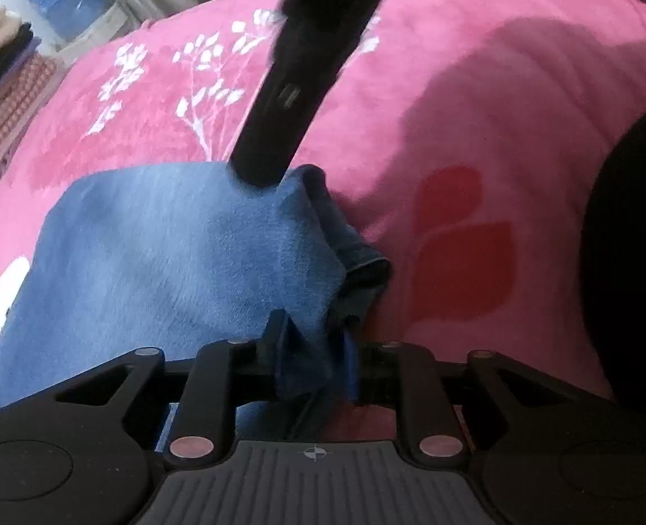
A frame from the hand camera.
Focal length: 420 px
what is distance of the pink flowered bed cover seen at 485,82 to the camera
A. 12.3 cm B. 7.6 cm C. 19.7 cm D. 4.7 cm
C. 19.7 cm

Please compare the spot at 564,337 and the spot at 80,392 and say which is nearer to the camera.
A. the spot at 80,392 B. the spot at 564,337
A. the spot at 80,392

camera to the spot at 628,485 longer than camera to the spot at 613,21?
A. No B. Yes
A. No

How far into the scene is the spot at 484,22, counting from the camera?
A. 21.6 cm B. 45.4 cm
A. 21.6 cm

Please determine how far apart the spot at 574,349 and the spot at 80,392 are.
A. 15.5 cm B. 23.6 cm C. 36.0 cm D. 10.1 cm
A. 15.5 cm

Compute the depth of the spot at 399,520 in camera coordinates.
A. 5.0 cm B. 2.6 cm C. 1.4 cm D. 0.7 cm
A. 5.0 cm

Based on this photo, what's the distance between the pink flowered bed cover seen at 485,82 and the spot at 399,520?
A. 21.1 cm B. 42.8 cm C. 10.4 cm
A. 21.1 cm

